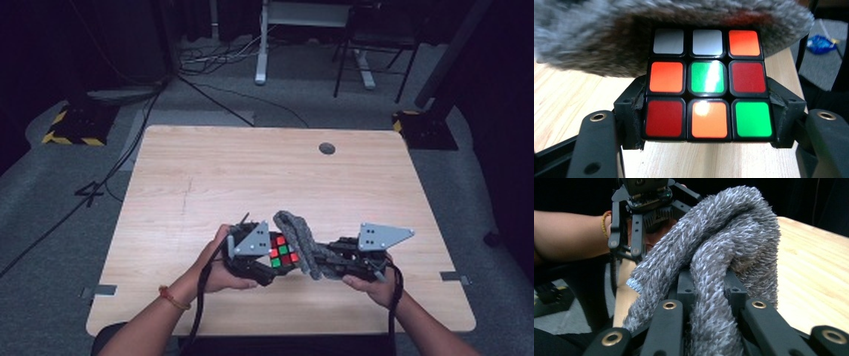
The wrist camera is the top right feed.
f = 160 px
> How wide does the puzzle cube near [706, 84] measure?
6.1 cm
